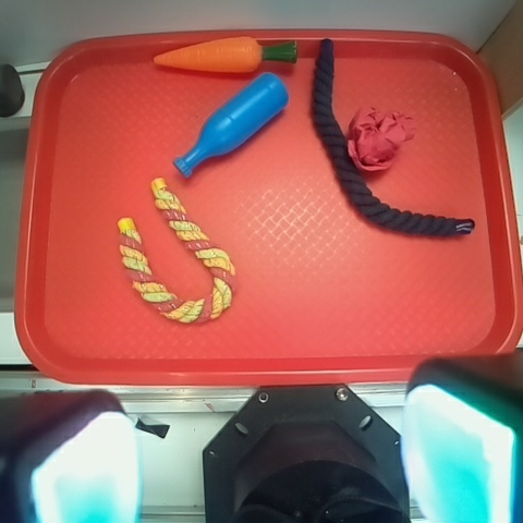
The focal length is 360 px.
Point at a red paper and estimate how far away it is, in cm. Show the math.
Position in the image: (378, 137)
Edge pixels: (348, 140), (409, 140)
Size in the image = 409 − 348 = 61 px
Physical size ≈ 4.8 cm
Depth = focal length × physical size ÷ size in the image = 360 × 4.8 ÷ 61 = 28.3 cm
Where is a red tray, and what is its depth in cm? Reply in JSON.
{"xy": [62, 326], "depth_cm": 28.7}
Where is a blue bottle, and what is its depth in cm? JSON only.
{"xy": [233, 121], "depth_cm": 28.6}
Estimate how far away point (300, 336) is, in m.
0.290
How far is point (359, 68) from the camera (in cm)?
31.9
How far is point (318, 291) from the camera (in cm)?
29.4
